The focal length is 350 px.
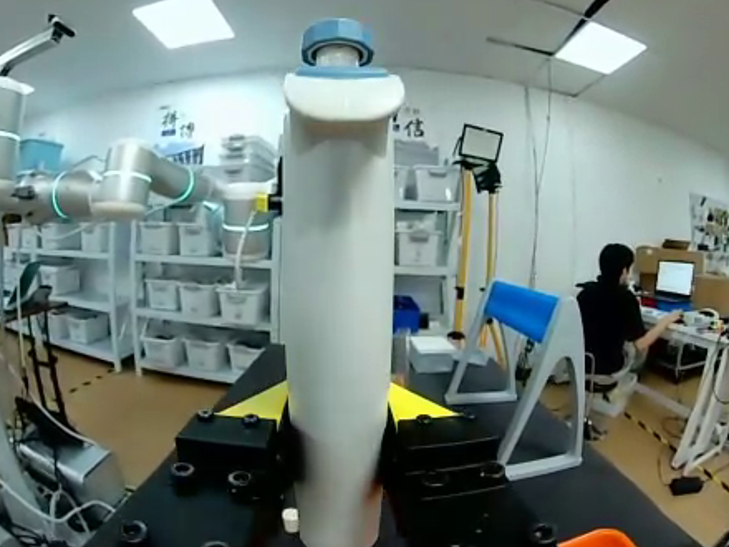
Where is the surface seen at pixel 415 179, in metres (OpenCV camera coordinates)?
(0.346, -0.628, 2.290)

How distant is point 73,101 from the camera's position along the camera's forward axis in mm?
2530

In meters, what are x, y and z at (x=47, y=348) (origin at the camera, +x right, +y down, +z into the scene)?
(-1.617, 0.420, 1.213)

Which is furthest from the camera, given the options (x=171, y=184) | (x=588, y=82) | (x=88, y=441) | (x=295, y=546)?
(x=588, y=82)

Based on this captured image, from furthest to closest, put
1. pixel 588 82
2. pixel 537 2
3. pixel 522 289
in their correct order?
pixel 588 82 → pixel 537 2 → pixel 522 289

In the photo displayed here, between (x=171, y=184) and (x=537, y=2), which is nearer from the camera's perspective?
(x=171, y=184)

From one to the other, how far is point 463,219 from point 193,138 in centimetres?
234.4

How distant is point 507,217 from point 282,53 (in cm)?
229.7

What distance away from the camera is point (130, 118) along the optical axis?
102.90 inches

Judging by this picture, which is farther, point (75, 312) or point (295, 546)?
point (75, 312)

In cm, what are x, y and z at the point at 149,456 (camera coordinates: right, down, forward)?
(-106.5, 95.3, 135.3)

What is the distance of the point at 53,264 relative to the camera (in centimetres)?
251.0

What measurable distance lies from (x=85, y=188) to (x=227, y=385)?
6.837ft

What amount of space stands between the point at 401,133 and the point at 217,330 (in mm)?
2157

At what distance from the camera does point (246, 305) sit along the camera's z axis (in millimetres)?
2136

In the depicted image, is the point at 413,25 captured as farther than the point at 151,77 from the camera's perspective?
No

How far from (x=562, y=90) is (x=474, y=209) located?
1591 mm

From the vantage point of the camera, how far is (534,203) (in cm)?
272.3

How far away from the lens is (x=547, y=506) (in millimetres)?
341

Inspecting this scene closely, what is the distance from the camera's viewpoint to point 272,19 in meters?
1.88

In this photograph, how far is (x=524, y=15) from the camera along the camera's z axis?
1659 millimetres

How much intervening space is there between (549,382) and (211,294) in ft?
9.18

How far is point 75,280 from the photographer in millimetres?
2502
